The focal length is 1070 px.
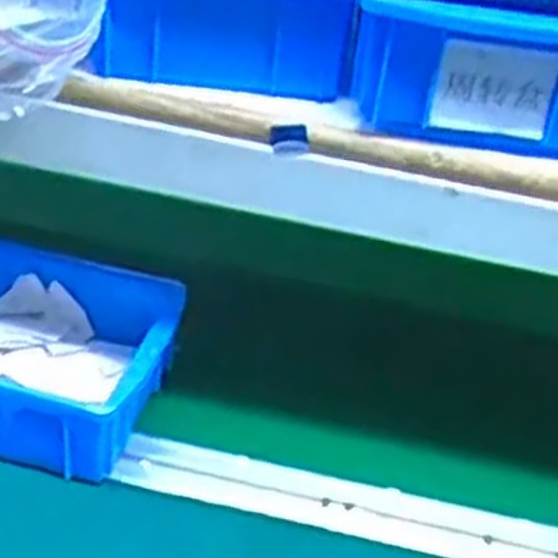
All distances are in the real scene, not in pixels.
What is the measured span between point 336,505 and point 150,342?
0.479ft

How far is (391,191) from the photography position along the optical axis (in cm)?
52.2

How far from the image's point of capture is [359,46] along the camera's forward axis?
48.9cm

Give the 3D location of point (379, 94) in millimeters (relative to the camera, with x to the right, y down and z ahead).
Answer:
(47, -85, 495)

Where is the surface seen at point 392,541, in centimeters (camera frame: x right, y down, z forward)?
(6.7, 15.5, 62.2)

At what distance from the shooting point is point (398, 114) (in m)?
0.499

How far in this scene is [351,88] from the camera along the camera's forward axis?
51.5 centimetres

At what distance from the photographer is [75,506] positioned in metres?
0.587

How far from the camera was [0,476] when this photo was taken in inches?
23.64

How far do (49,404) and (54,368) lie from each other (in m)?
0.075

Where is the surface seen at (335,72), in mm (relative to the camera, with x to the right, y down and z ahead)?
(27, -99, 516)

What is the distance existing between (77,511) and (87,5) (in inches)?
10.65

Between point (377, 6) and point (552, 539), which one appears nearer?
point (377, 6)

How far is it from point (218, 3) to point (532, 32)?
0.141 metres

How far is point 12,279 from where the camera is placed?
2.294 feet

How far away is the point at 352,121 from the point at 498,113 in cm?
6.8

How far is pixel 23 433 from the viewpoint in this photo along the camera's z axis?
0.596 metres

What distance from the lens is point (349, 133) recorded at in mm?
513

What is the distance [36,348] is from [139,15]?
0.782 feet
